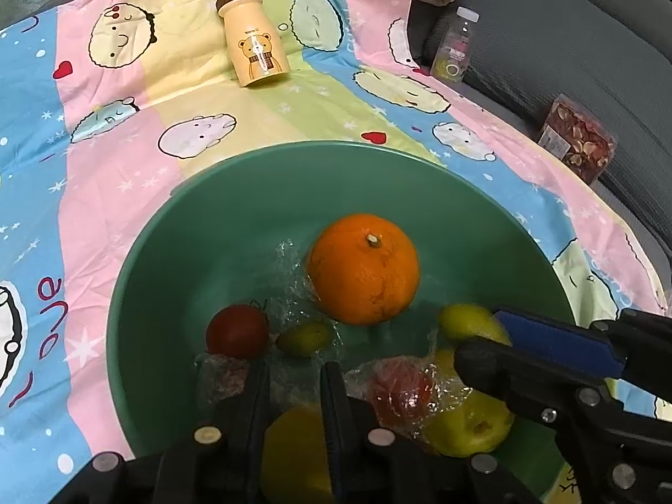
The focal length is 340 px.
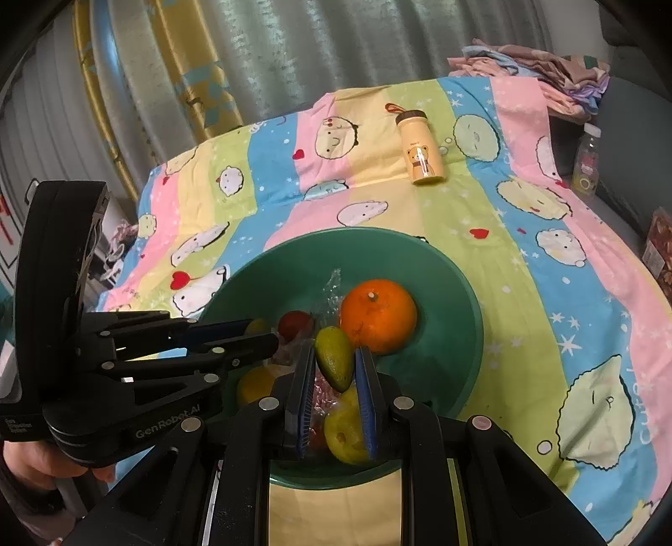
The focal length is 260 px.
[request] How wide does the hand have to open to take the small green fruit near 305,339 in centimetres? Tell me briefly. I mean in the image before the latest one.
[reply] It's about 1.9 cm across.
